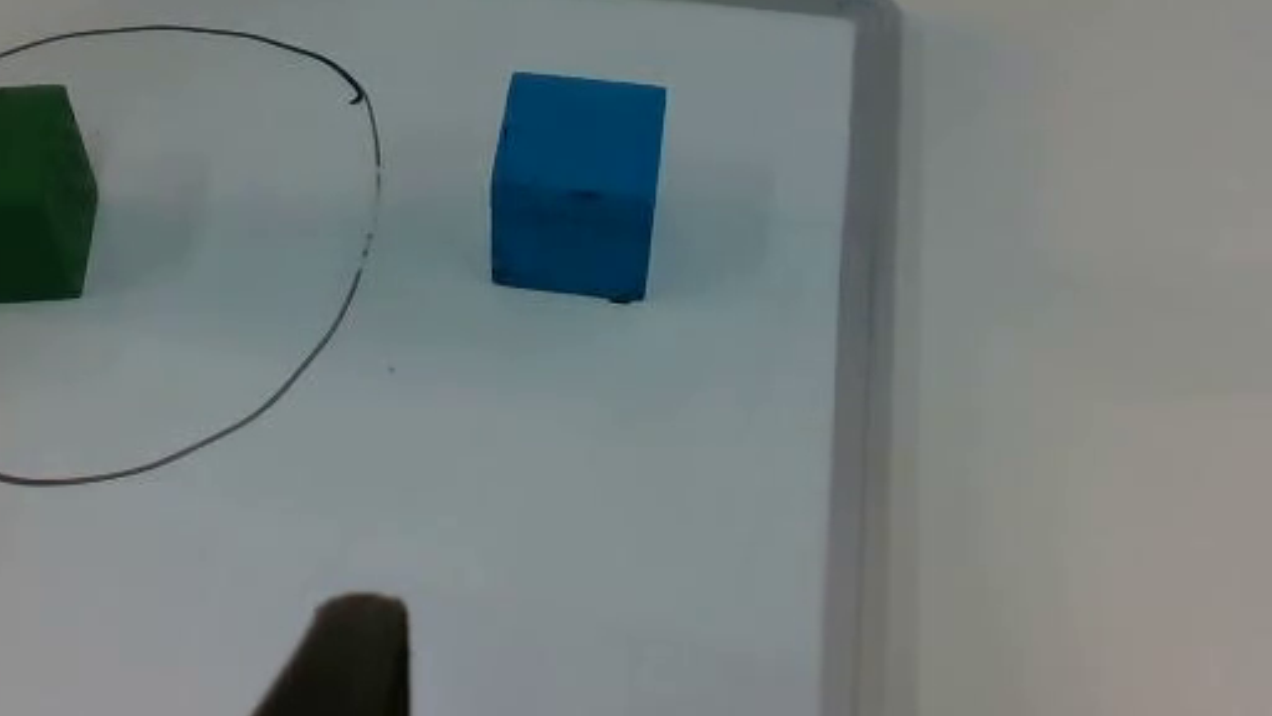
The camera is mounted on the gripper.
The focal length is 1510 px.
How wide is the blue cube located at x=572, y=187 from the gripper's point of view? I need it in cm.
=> around 4.8cm
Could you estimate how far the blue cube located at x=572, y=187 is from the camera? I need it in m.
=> around 0.438m
